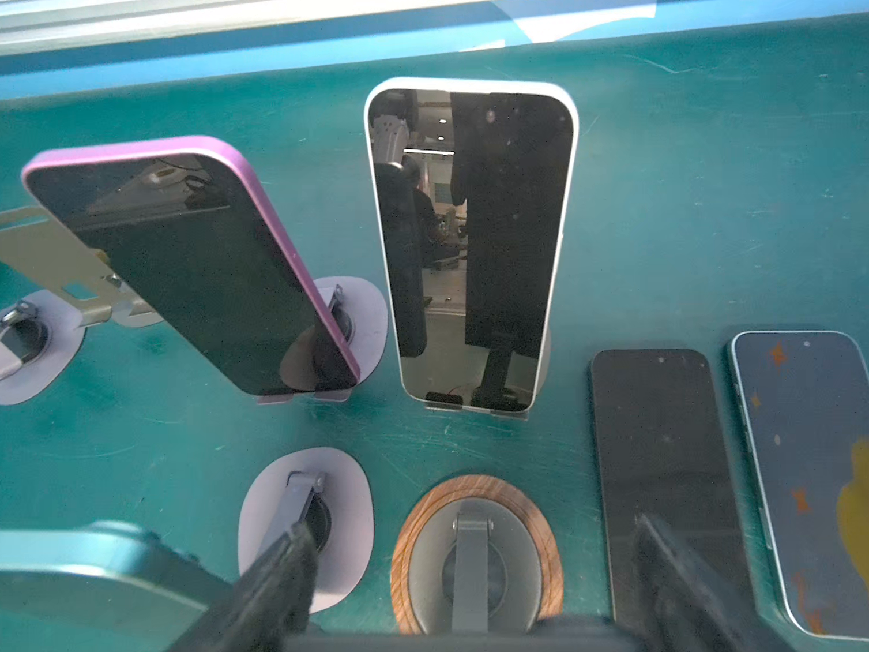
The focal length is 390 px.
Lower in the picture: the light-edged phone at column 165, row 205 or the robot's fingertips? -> The robot's fingertips.
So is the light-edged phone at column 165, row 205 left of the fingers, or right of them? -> Left.
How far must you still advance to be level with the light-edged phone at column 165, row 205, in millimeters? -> 72 mm.
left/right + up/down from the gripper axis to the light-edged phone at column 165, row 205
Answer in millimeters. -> 100 mm to the left, 60 mm up.
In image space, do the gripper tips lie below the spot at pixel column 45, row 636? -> No.
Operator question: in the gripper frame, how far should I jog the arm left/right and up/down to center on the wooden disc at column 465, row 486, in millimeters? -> 1 mm to the right, 98 mm down.
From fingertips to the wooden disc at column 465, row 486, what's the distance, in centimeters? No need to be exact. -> 14 cm.
